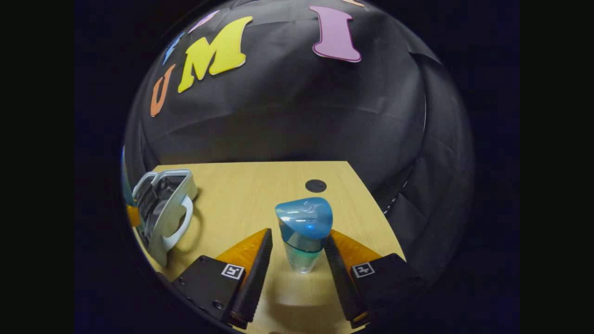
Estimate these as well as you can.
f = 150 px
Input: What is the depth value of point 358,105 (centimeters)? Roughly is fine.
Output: Around 40 centimeters
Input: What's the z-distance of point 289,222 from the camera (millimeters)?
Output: Around 92 millimeters
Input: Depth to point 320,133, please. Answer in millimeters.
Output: Around 454 millimeters
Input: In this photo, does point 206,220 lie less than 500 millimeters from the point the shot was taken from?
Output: Yes
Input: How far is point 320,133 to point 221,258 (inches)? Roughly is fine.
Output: Around 18 inches
